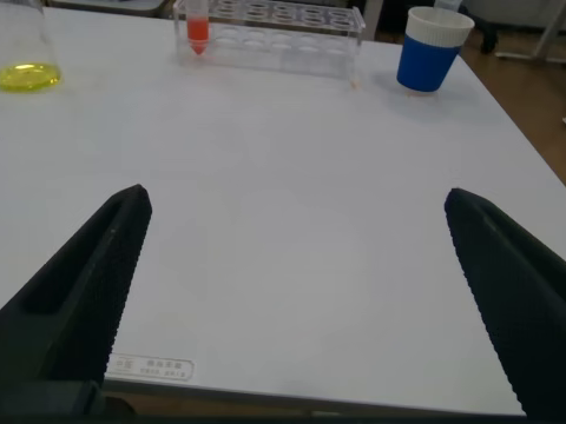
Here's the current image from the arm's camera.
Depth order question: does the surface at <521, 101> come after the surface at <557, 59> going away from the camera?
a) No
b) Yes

a

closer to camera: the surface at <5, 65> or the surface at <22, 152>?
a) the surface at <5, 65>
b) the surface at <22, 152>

b

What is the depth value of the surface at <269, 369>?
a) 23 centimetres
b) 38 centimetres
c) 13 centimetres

a

